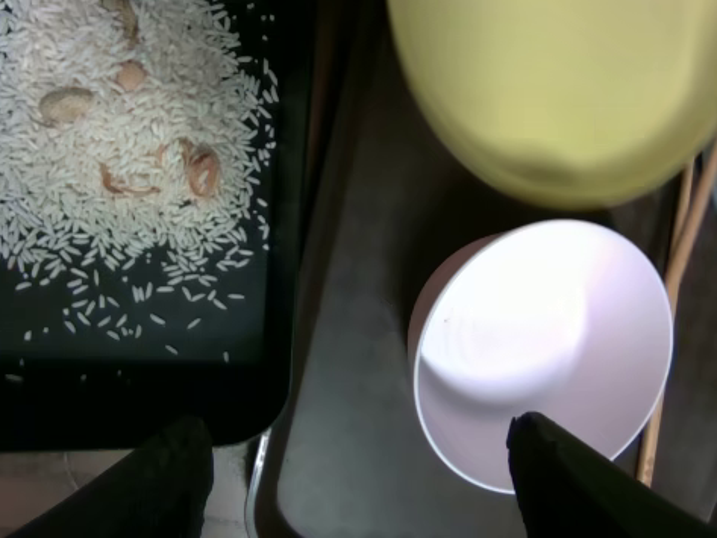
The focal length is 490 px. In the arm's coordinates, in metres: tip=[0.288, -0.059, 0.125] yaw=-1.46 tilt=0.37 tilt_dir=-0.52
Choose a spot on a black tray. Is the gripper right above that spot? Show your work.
Black tray: at (105, 388)
Where the gripper would land: (295, 309)
Offset right in the image ≈ -0.080 m
Offset up in the image ≈ -0.037 m
Image right, in the arm's axes = (cos(yaw), sin(yaw)) = (cos(-1.46), sin(-1.46)) = (0.111, -0.994)
Image up, in the arm's axes = (-sin(yaw), cos(yaw)) = (0.994, 0.111)
Move = offset right × image right + offset up × image up = -0.080 × (0.111, -0.994) + (-0.037) × (0.994, 0.111) = (-0.046, 0.075) m
New position = tip + move = (0.288, -0.059) + (-0.046, 0.075) = (0.242, 0.016) m
Length of the move = √((-0.046)² + 0.075²) = 0.088 m
Lined up (within 0.02 m)? 0.088 ≥ 0.02, so no
